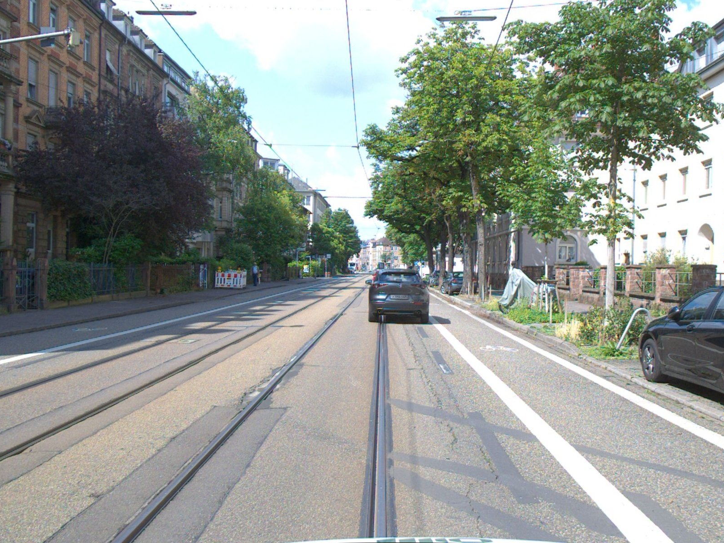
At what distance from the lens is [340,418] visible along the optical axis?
7557mm

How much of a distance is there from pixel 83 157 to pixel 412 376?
24.7 metres

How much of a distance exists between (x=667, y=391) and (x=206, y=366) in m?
6.83

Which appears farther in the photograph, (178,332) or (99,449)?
(178,332)

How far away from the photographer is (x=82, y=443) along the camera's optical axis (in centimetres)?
646

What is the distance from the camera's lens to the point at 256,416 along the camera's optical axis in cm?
773

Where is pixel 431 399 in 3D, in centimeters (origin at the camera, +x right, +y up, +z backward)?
(83, -146, -871)

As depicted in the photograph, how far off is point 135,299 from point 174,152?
6502mm

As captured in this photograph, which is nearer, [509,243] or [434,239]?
[509,243]

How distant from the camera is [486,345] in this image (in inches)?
617

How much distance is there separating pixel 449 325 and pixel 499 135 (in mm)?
20522

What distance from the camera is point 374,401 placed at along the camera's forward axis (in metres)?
8.75

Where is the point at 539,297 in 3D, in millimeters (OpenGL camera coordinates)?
(5503, -749, -22406)

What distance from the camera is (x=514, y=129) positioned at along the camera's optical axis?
1395 inches

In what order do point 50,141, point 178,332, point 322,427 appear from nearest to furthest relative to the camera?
point 322,427, point 178,332, point 50,141

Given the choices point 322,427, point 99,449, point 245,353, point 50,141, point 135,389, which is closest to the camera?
point 99,449

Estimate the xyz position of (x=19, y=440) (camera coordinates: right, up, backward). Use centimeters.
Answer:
(-298, -141, -652)

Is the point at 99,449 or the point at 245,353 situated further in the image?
the point at 245,353

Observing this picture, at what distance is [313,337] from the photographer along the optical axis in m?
16.7

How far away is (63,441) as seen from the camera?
257 inches

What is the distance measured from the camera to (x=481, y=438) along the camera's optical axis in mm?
6614

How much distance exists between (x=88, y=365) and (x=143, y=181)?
20644mm

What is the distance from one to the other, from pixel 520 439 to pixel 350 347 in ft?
26.2
